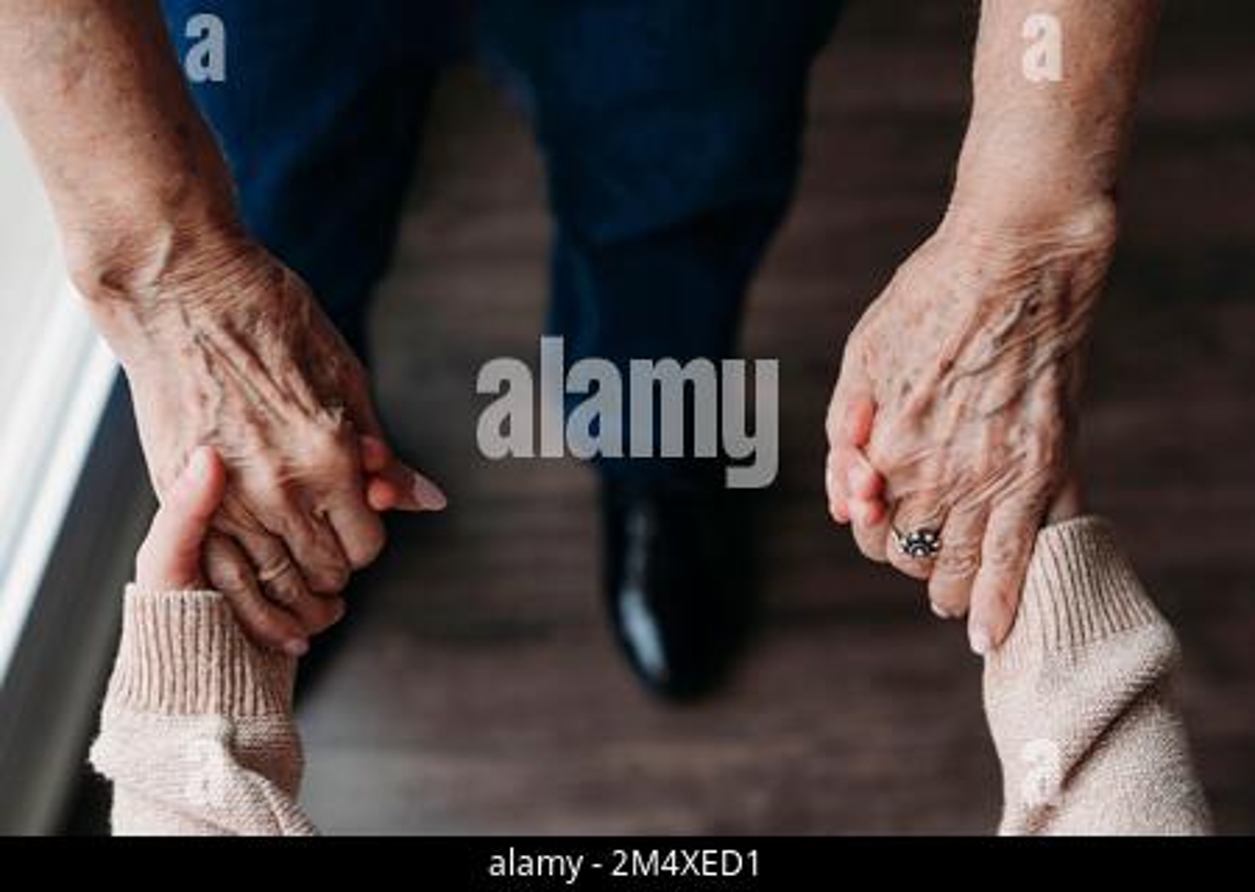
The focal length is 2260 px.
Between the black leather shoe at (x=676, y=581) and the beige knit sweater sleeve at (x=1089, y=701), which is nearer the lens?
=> beige knit sweater sleeve
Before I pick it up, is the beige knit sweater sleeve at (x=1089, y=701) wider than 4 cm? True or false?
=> True
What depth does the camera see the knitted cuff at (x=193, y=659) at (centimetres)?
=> 90.6
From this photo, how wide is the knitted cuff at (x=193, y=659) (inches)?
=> 2.8
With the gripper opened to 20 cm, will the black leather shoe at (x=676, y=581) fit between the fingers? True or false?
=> True
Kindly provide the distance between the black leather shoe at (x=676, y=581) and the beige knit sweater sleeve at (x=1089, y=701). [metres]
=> 0.519
